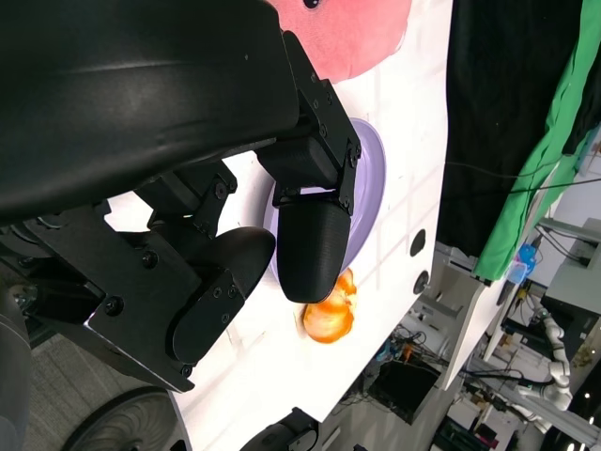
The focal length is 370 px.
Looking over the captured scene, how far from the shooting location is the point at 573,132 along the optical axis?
100.5cm

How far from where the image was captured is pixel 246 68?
7.9 cm

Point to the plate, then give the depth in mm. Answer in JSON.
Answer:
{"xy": [368, 201], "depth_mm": 483}

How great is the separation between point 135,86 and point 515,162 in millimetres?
965

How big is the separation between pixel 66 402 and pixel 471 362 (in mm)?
2435

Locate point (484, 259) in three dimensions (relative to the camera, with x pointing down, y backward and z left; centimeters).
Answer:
(9.6, -104.3, -50.2)

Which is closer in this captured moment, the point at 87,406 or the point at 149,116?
the point at 149,116

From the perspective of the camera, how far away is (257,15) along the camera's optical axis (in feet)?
0.269

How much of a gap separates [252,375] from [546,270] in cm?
223.8

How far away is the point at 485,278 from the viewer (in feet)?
3.529

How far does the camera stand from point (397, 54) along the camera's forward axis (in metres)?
0.429

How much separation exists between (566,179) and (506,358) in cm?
349.7

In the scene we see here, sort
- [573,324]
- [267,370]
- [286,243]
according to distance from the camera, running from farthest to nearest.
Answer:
[573,324] > [267,370] > [286,243]

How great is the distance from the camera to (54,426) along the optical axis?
3.480ft

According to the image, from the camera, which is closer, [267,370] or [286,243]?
[286,243]

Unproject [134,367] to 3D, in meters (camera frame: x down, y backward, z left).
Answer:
(0.032, -0.084, 0.039)

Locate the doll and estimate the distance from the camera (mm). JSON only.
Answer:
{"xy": [347, 32], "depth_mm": 243}

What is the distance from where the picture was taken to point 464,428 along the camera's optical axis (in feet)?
14.416

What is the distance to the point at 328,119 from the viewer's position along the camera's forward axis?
125mm
